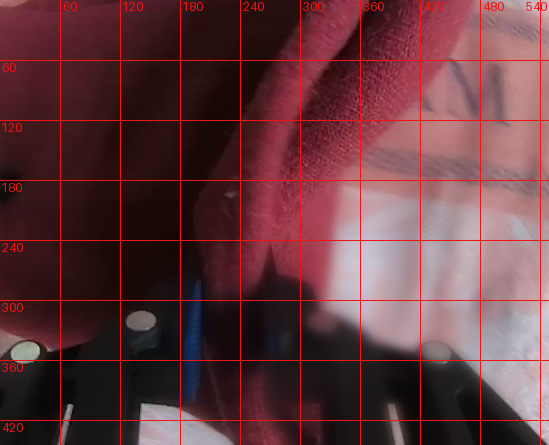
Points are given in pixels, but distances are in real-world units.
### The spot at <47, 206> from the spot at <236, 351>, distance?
6.7 in

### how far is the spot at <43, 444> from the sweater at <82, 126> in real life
7.7 in

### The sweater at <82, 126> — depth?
8.1 in

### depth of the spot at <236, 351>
4.4 in

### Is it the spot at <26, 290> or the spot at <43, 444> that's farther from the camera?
The spot at <26, 290>

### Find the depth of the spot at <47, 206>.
8.2 in

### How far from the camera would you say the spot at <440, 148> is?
7.7 in

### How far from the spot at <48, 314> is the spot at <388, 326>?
7.7 in

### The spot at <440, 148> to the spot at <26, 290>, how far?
10.4 in

